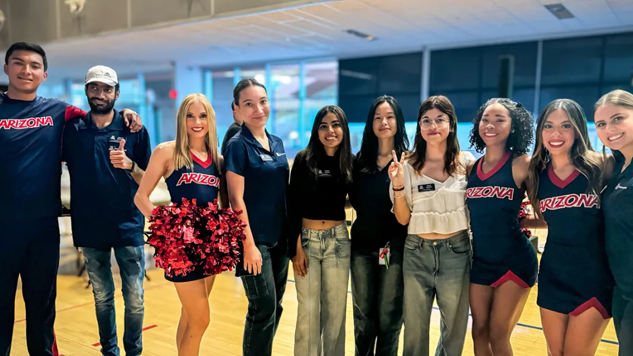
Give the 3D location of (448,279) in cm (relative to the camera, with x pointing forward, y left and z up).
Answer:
(233, -66, -50)

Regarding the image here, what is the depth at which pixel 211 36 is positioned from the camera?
941 centimetres

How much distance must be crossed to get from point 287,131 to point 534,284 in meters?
12.0

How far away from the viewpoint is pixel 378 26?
8.42 metres

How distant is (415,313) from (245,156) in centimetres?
119

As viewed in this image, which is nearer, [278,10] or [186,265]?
[186,265]

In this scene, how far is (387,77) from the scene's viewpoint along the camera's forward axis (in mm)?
11397

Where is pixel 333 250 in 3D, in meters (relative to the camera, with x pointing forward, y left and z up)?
(2.50, -0.09, -0.39)

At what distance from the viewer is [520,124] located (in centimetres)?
235

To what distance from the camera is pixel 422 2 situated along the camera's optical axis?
22.2 feet

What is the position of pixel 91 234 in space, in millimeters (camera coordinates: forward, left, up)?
(2824, 1338, -339)

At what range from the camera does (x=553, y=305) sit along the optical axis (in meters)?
2.11

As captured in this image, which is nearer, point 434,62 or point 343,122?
point 343,122

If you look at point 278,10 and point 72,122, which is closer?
point 72,122

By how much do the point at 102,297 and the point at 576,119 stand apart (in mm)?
2834

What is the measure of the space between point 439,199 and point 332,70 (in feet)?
34.7

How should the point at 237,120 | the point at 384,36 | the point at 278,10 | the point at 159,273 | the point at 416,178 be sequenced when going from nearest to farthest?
the point at 416,178 < the point at 237,120 < the point at 159,273 < the point at 278,10 < the point at 384,36

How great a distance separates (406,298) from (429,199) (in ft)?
1.72

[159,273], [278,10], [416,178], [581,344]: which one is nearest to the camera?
[581,344]

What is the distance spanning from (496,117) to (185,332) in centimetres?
194

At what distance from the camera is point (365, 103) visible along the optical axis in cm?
1192

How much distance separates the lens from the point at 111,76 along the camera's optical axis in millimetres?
2895

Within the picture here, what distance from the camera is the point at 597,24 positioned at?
8190mm
